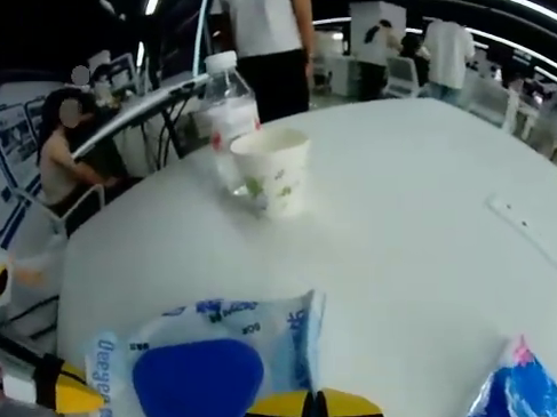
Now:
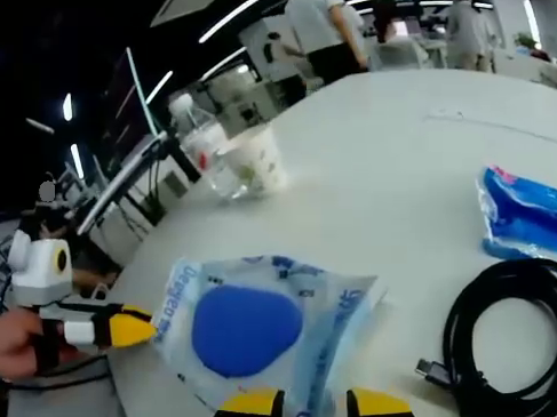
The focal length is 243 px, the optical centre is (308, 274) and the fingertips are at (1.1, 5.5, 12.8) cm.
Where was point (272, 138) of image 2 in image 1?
[304, 156]
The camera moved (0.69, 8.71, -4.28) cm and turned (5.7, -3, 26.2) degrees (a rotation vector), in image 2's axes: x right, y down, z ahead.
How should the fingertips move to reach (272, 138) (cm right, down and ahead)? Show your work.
In image 1: (304, 156)
Lens distortion: too large to triangulate
Estimated depth: about 25.7 cm
Right of the camera: about -4.3 cm
Down from the camera: about -16.3 cm
Offset = (right, down, depth) - fingertips = (-4.3, -16.3, 25.7) - (1.1, 5.5, 12.8) = (-5.4, -21.8, 12.9) cm
Between the fingers? no
